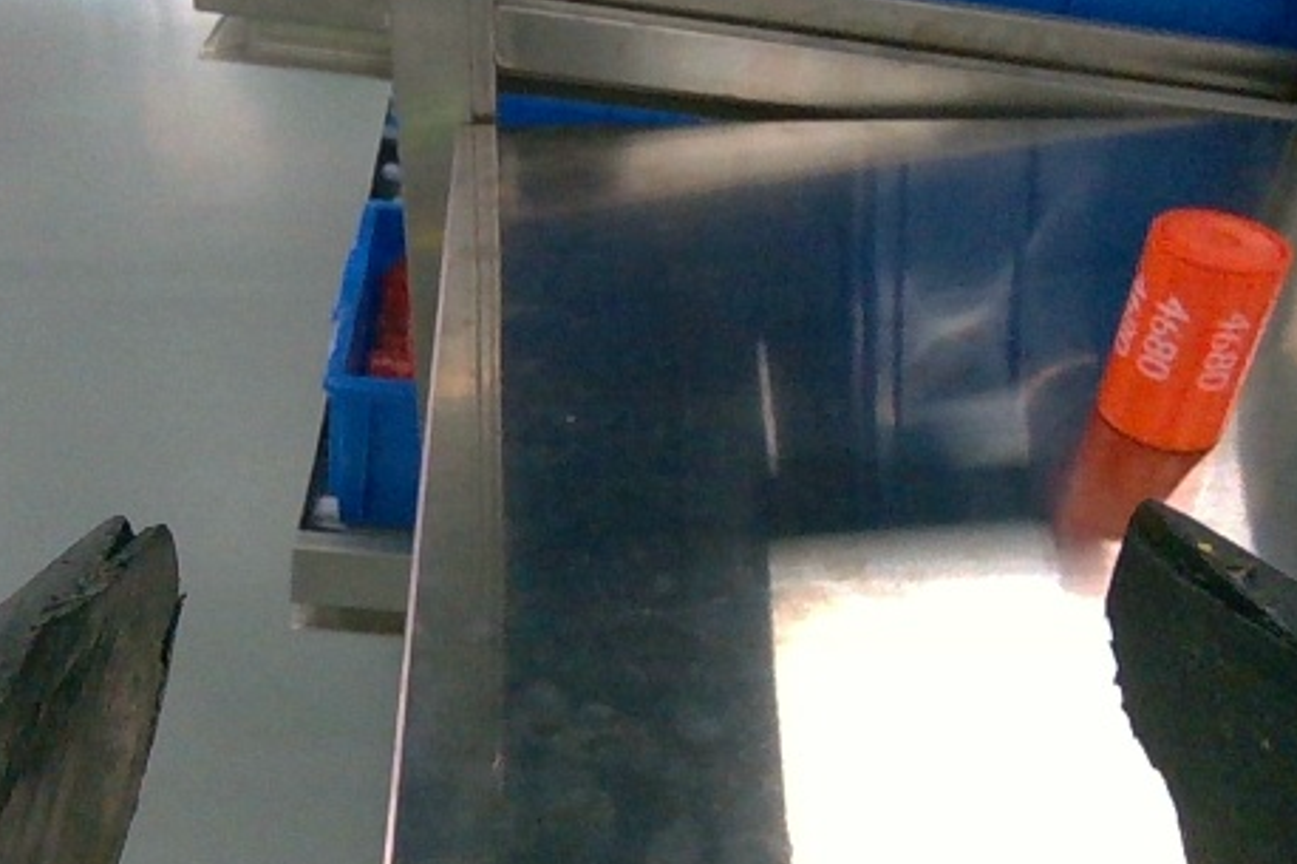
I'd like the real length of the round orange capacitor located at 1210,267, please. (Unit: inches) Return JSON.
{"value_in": 3.6}

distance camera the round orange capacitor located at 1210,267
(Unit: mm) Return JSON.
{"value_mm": 401}

